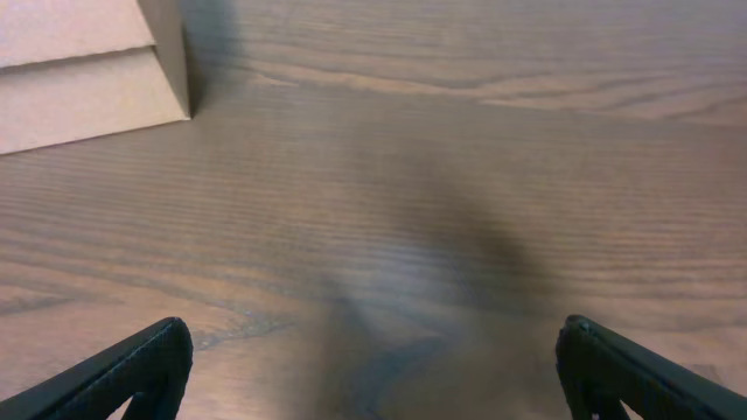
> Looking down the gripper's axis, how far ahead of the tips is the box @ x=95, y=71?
161 mm in the pointing direction.
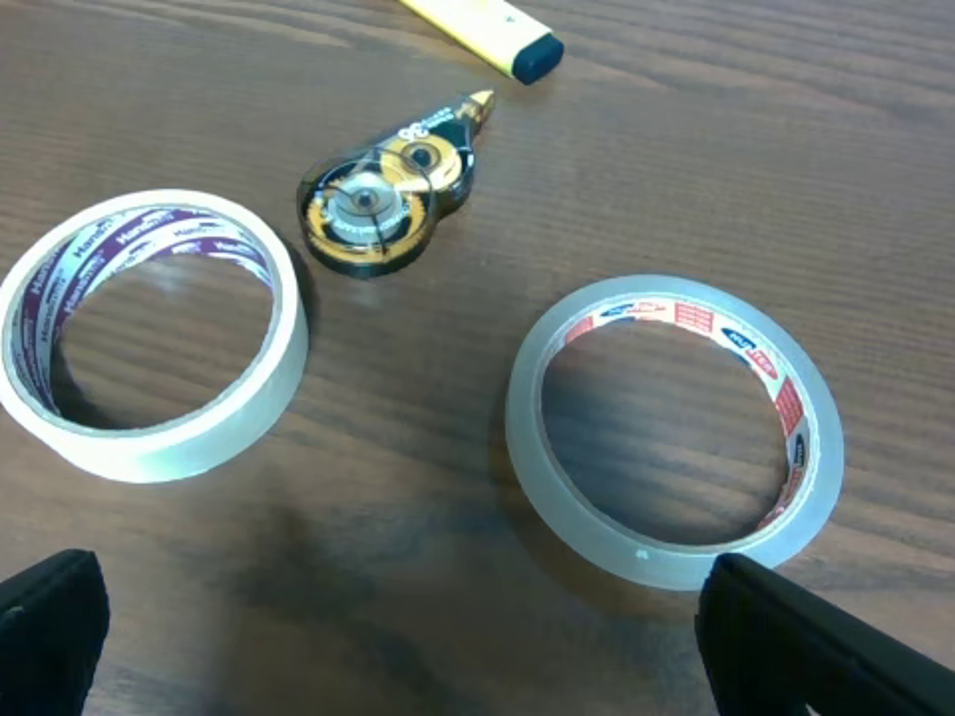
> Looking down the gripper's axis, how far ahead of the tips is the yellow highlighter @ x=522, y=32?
224 mm in the pointing direction.
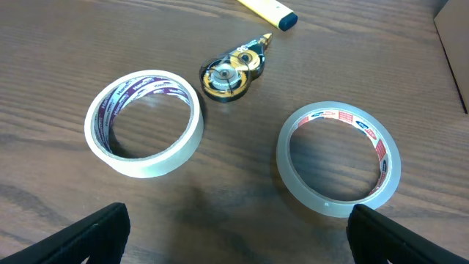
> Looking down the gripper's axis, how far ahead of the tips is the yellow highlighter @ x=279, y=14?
221 mm in the pointing direction.
